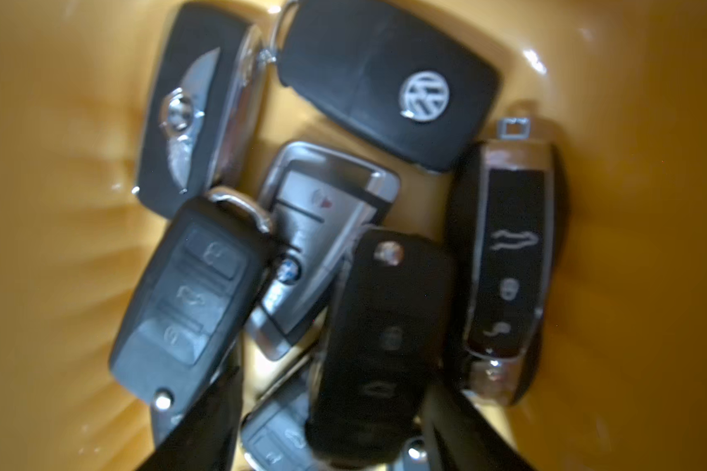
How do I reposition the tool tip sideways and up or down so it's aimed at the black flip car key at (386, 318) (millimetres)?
17 mm right and 30 mm up to line up with the black flip car key at (386, 318).
